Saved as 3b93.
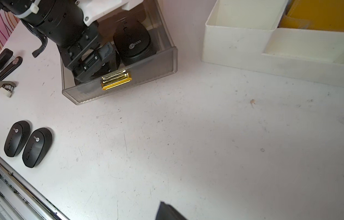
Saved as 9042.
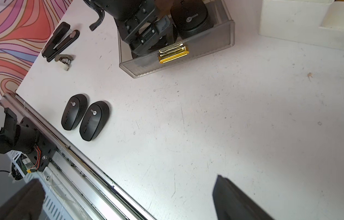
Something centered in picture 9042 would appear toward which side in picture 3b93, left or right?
Left.
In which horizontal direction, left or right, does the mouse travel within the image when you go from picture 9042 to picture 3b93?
Left.
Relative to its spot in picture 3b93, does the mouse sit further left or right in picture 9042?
Right.
